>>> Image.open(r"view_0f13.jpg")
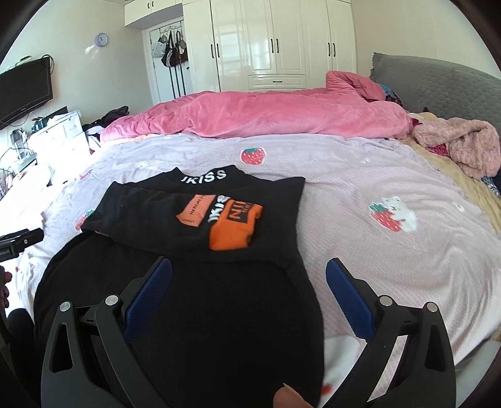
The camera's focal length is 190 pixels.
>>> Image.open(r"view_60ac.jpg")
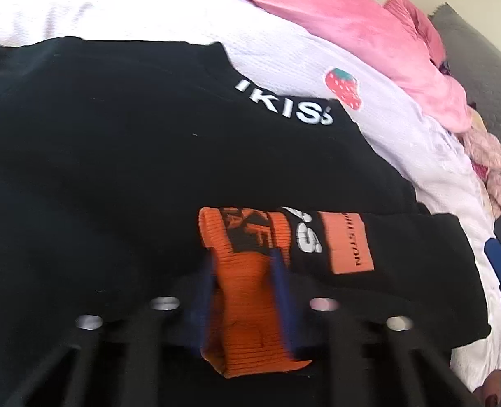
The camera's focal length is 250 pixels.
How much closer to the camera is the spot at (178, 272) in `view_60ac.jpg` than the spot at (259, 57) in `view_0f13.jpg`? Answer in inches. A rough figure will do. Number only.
76
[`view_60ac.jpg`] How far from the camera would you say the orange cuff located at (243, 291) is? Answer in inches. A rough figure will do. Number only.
5
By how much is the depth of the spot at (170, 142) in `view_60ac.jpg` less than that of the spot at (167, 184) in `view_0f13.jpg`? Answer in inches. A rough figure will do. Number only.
9
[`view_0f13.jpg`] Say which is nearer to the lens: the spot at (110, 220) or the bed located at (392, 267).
bed located at (392, 267)
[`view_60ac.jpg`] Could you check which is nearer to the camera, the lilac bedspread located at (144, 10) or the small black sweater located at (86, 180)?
small black sweater
